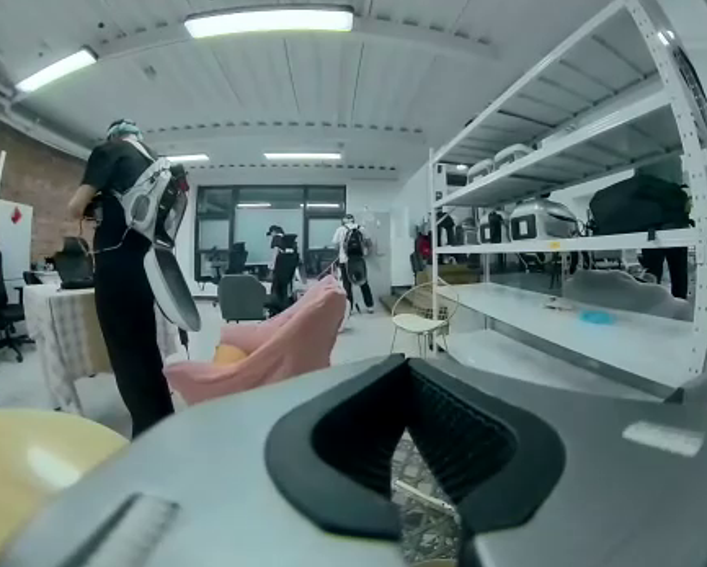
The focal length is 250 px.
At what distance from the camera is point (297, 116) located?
2752 mm

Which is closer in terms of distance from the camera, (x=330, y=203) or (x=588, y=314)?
(x=588, y=314)

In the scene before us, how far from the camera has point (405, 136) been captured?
126.34 inches

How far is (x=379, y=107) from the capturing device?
8.352 ft

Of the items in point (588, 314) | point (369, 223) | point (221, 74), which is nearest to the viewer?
point (588, 314)

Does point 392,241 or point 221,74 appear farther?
point 392,241

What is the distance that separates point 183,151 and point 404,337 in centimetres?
429.4

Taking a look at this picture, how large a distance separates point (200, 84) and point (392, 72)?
6.680ft

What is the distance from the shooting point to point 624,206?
0.47m

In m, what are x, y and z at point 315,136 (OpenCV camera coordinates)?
(-0.607, -2.076, 3.130)

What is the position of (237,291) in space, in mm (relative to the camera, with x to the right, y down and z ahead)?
(-1009, 91, 2115)

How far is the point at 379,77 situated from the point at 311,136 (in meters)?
1.45

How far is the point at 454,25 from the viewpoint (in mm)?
1168

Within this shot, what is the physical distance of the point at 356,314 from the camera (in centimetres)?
403.5

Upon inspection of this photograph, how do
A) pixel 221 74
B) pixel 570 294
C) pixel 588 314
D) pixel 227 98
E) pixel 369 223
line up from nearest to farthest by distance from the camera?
pixel 588 314
pixel 570 294
pixel 221 74
pixel 227 98
pixel 369 223

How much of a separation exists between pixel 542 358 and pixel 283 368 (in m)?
1.59

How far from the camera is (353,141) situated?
10.686 feet

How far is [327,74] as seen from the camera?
1929 millimetres

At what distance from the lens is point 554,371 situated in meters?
1.18

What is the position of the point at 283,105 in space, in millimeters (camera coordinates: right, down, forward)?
(-935, -2087, 2466)

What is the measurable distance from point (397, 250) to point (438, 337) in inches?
110.52

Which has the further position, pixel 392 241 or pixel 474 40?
pixel 392 241

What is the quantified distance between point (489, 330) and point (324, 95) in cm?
305.6
